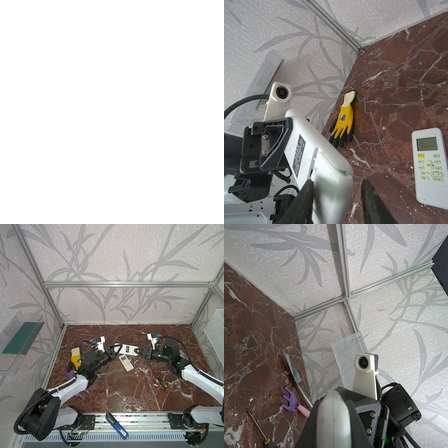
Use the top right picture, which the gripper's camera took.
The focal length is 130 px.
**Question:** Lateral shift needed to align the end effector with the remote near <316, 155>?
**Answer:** 14 millimetres to the left.

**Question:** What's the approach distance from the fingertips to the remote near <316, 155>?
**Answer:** 15 millimetres.

